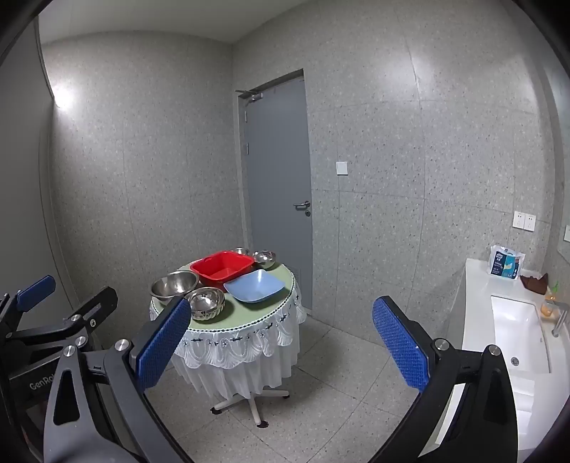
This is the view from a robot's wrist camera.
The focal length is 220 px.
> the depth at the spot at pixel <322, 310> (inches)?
Approximately 71.4 inches.
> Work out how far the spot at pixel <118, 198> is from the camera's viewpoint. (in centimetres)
Maybe 135.5 centimetres.
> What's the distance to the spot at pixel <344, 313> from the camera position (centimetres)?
Looks like 165.0 centimetres.
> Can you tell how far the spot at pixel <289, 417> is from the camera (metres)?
Close to 0.940 metres.
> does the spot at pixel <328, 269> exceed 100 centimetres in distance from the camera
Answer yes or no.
yes
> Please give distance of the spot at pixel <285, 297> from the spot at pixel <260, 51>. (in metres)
About 2.038 metres, straight-line.
